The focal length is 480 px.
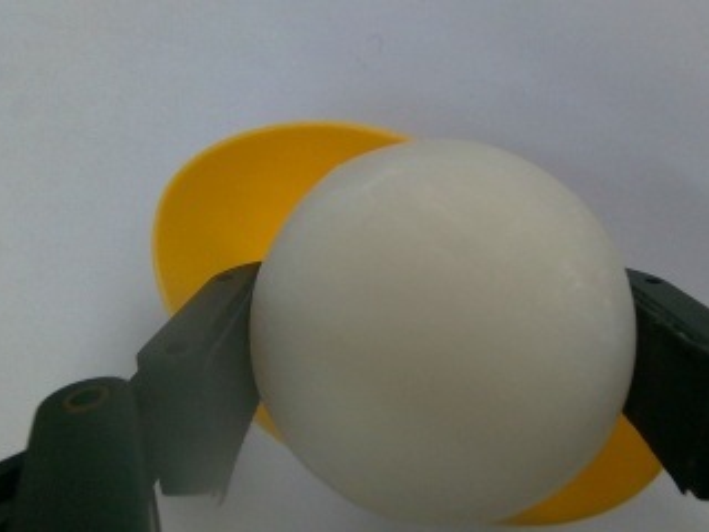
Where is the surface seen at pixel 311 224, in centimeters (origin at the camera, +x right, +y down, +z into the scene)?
(-0.6, -0.6, 7.4)

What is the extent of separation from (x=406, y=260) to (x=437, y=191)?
0.036 feet

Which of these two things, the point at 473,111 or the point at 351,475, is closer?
the point at 351,475

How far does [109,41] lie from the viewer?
0.216 metres

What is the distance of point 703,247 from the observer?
14.8cm

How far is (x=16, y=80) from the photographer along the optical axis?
8.81 inches

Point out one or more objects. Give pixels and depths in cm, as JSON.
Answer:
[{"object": "orange-yellow bowl", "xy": [242, 200], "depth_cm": 14.2}, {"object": "white ball", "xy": [442, 333], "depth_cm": 6.7}]

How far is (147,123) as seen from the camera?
204 mm

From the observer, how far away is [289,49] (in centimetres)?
19.4

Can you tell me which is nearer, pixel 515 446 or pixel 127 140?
pixel 515 446

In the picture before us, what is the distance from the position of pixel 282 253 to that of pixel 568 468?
54 mm

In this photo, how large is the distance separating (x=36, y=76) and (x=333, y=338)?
0.738ft

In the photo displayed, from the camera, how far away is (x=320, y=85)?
188mm

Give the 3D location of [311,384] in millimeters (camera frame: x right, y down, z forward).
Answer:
(-6, 17, 72)

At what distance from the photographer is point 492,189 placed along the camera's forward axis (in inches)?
2.72

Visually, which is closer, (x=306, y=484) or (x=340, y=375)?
(x=340, y=375)

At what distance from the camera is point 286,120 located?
189 mm

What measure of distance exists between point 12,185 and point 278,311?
0.199 m
